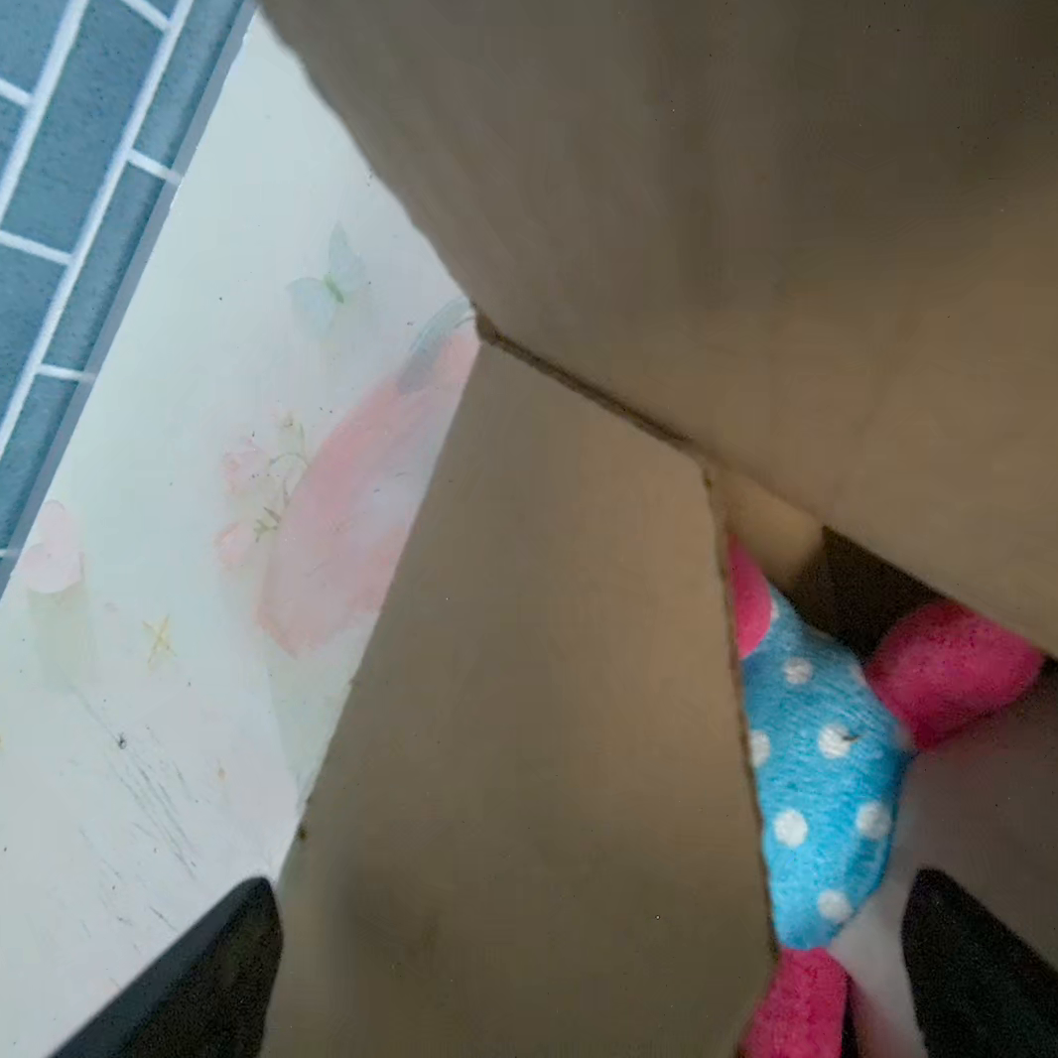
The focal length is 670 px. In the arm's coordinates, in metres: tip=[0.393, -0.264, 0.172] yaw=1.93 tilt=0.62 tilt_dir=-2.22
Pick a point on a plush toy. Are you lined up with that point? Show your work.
Plush toy: at (840, 717)
Spot straight below the gripper: (736, 683)
Error right in the picture ~ 0.035 m
Error up in the picture ~ 0.009 m, after correcting for the viewing angle (in raw pixels, the point is below the landing spot)
Picture right, in the arm's axes = (cos(yaw), sin(yaw)) = (cos(1.93), sin(1.93)) = (-0.352, 0.936)
Picture up, in the arm's axes = (-sin(yaw), cos(yaw)) = (-0.936, -0.352)
Move = error right * picture right + error up * picture up = 0.035 * (-0.352, 0.936) + 0.009 * (-0.936, -0.352) = (-0.021, 0.030) m
New position = tip + move = (0.393, -0.264) + (-0.021, 0.030) = (0.372, -0.234) m
Length of the move = sqrt((-0.021)**2 + 0.030**2) = 0.037 m
Lined up (within 0.02 m)? 0.037 >= 0.02, so no
